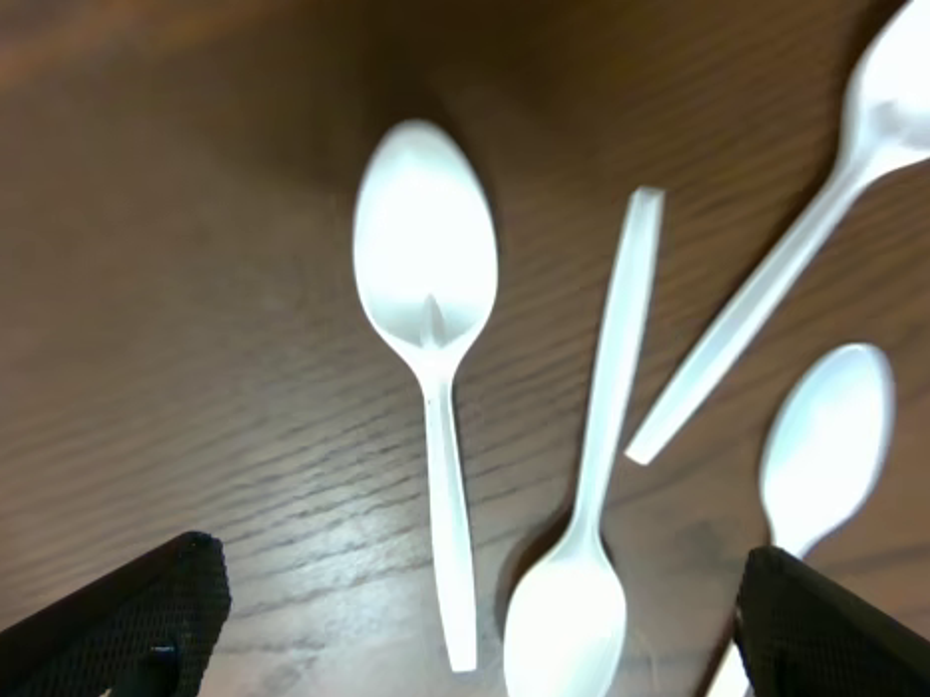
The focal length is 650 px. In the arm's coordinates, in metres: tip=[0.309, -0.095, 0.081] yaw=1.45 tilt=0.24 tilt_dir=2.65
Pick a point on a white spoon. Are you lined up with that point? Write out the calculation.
White spoon: at (566, 616)
Going straight down, the gripper lands at: (450, 413)
Gap right in the image: about 0.035 m
Gap up in the image: about -0.065 m
Image right, in the arm's axes = (cos(yaw), sin(yaw)) = (cos(1.45), sin(1.45)) = (0.121, 0.993)
Image up, in the arm's axes = (-sin(yaw), cos(yaw)) = (-0.993, 0.121)
Move = gap right * image right + gap up * image up = 0.035 * (0.121, 0.993) + (-0.065) * (-0.993, 0.121) = (0.069, 0.027) m
Goal = tip + move = (0.309, -0.095) + (0.069, 0.027) = (0.378, -0.068) m
Length of the move = sqrt(0.069^2 + 0.027^2) = 0.074 m
Lined up (within 0.02 m)? 0.074 >= 0.02, so no
